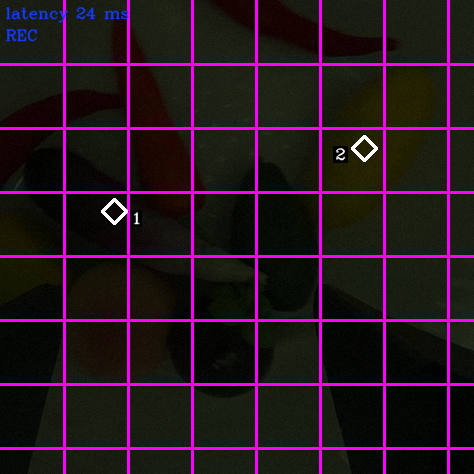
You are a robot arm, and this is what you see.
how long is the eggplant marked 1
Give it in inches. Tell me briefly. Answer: Approximately 6 in.
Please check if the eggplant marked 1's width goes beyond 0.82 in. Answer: yes
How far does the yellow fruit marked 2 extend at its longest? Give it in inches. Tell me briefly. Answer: 5 in end to end.
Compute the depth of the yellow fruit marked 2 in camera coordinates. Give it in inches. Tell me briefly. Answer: Estimated at 11 in.
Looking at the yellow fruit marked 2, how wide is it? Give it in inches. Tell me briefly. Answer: About 2 in across.
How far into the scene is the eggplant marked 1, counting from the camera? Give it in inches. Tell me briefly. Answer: It's 11 in away.
